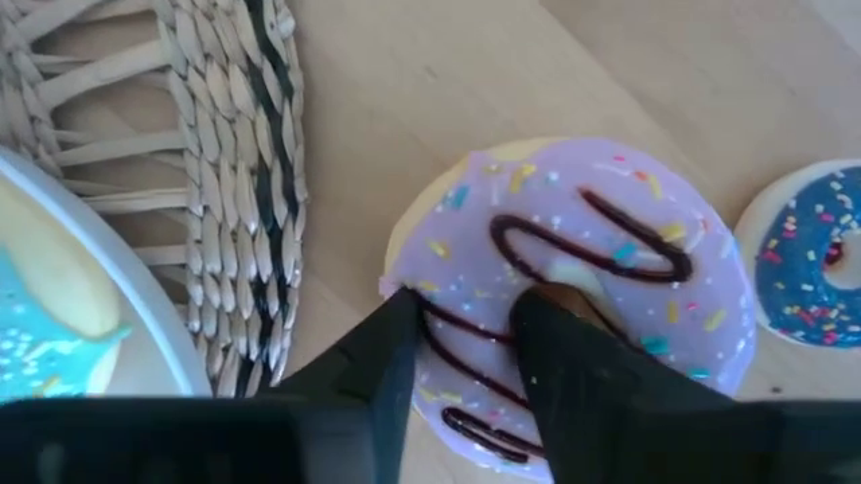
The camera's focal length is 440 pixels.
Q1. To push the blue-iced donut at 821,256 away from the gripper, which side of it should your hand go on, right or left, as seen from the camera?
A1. left

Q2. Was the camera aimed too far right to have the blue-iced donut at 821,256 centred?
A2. no

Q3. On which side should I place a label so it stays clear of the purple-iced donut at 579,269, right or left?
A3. left

